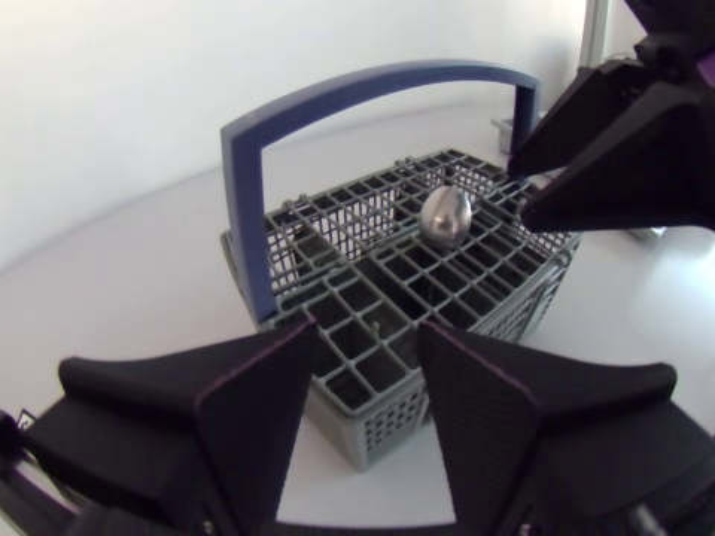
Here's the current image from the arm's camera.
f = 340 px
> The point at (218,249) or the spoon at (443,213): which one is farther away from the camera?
The point at (218,249).
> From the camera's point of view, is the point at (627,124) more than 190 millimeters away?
No.
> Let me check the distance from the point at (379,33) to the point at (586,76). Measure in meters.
About 0.575 meters.
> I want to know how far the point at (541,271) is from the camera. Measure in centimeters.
About 17.1 centimeters.
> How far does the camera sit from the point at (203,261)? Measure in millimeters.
About 364 millimeters.
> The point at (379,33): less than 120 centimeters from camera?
Yes.
